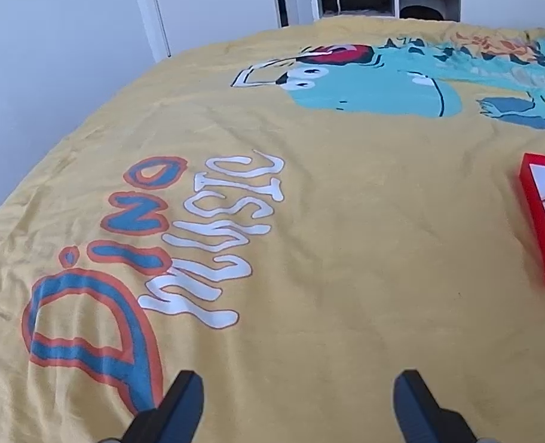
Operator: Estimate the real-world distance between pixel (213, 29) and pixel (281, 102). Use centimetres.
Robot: roughly 178.0 centimetres
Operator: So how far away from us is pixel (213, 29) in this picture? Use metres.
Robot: roughly 2.068 metres
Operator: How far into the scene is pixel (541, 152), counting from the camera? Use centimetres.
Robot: roughly 43.3 centimetres
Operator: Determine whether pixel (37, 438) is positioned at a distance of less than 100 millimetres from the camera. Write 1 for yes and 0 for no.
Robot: 0
